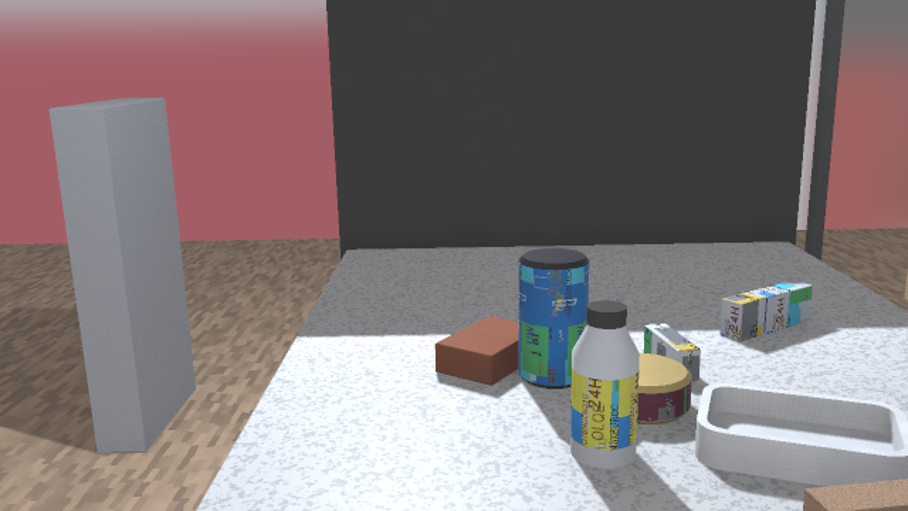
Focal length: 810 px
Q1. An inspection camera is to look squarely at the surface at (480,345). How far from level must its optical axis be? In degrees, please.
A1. 89°

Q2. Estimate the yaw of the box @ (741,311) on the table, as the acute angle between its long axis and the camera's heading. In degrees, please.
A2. 58°

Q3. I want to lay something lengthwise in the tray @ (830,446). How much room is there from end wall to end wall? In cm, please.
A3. 13.5 cm

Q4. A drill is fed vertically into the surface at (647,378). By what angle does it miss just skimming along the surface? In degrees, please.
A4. 90°

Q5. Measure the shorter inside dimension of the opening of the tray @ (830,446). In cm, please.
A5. 8.3 cm

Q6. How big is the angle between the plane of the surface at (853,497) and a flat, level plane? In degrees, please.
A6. 0°

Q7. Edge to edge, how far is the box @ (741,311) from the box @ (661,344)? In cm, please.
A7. 8.8 cm

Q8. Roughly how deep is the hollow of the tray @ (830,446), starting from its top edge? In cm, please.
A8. 2.3 cm

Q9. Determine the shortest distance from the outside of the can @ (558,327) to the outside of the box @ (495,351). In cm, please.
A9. 0.5 cm

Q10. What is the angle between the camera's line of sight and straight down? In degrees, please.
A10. 76°

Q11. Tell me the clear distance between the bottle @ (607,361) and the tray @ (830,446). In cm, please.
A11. 4.5 cm

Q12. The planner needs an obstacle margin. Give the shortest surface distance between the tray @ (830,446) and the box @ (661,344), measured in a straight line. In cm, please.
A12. 7.4 cm

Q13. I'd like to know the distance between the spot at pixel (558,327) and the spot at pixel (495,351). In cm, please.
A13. 6.9 cm

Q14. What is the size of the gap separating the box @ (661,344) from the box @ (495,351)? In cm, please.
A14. 10.5 cm

